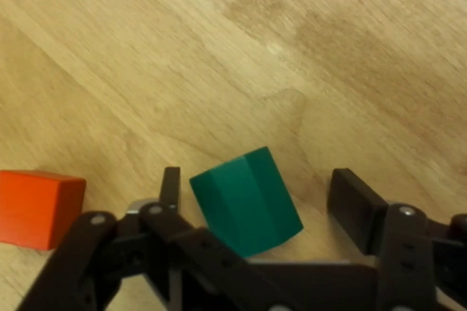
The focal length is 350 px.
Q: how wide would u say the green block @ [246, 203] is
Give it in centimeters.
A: The width across the green block @ [246, 203] works out to 3.6 cm.
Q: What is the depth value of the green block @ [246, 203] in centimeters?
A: The range from the camera to the green block @ [246, 203] is 13.7 cm.
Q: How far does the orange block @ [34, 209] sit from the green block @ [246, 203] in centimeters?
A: Between the green block @ [246, 203] and the orange block @ [34, 209], the distance is 9.8 cm.
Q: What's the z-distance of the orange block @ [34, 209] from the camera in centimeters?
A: The orange block @ [34, 209] is at a depth of 16.0 cm.
